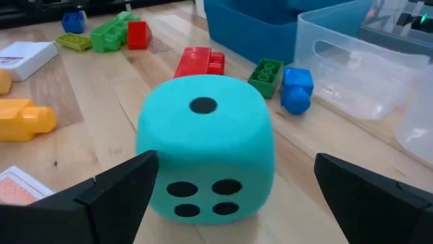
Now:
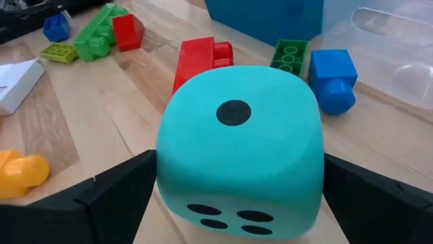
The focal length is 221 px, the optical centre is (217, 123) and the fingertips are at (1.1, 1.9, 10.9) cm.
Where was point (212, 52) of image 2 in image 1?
[208, 58]
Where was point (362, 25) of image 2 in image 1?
[321, 52]
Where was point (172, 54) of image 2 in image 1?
[173, 58]
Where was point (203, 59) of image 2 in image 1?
[201, 62]
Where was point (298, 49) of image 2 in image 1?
[275, 66]
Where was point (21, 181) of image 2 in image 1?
[34, 126]
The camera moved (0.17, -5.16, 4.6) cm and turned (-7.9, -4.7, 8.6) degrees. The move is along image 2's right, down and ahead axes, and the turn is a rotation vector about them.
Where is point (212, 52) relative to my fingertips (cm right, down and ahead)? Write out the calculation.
Same point in image 1: (208, 58)
Lens distortion: small
Without the rotation = (208, 58) rotated by (7.9, 4.7, -8.6) degrees = (214, 24)
Disparity in y = 24 - 52 = -28 px
Pixels from centre = 24 - 123 = -99 px
Depth = (focal length * move down - pixels from centre * move ahead) / disparity = (221 * (-5.16) - (-99) * 4.6) / (-28) = (-1140.36 - (-455.4)) / (-28) = -684.96 / (-28) = 24.5 cm
Right of the camera = (x - centre x) * depth / focal length = (212 - 217) * 24.5 / 221 = -0.6 cm
Down from the camera = (y - centre y) * depth / focal length = (52 - 123) * 24.5 / 221 = -7.9 cm
From the fingertips = (right, down, depth) - fingertips = (-0.6, -7.9, 24.5) - (1.1, 1.9, 10.9) = (-1.7, -9.8, 13.6) cm
Would the fingertips close on that exact spot? no
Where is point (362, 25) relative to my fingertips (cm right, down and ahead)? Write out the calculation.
Same point in image 1: (321, 52)
Lens distortion: small
Without the rotation = (321, 52) rotated by (7.9, 4.7, -8.6) degrees = (336, -6)
Disparity in y = -6 - 25 = -31 px
Pixels from centre = -6 - 123 = -129 px
Depth = (focal length * move down - pixels from centre * move ahead) / disparity = (221 * (-5.16) - (-129) * 4.6) / (-31) = (-1140.36 - (-593.4)) / (-31) = -546.96 / (-31) = 17.6 cm
Right of the camera ≈ 11.7 cm
Down from the camera ≈ -7.9 cm
From the fingertips = (right, down, depth) - fingertips = (11.7, -7.9, 17.6) - (1.1, 1.9, 10.9) = (10.6, -9.8, 6.7) cm
Would the fingertips close on that exact spot? no
